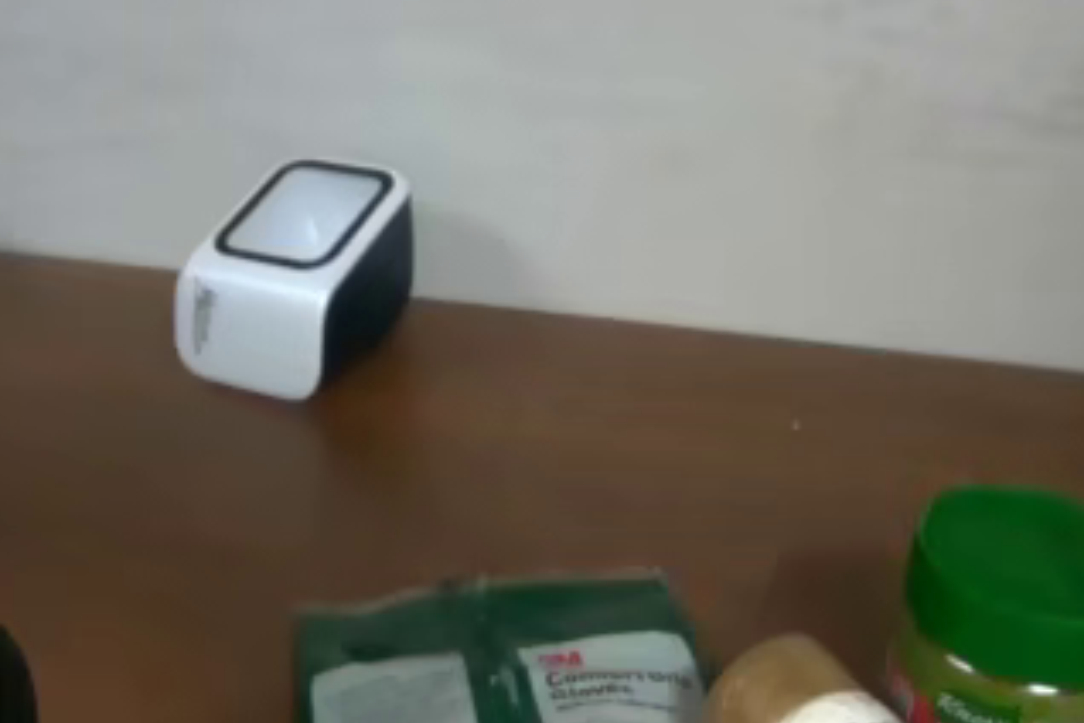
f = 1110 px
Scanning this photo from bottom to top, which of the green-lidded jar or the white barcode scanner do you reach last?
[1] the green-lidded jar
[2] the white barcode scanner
2
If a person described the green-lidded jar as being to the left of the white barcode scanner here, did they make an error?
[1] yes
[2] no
1
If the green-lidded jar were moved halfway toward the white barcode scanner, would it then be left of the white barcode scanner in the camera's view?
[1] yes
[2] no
2
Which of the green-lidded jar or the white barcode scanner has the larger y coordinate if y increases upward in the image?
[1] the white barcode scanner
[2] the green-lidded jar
1
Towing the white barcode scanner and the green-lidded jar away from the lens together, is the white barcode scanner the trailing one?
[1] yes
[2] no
2
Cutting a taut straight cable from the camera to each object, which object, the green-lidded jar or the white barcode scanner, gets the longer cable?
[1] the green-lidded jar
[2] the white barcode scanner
2
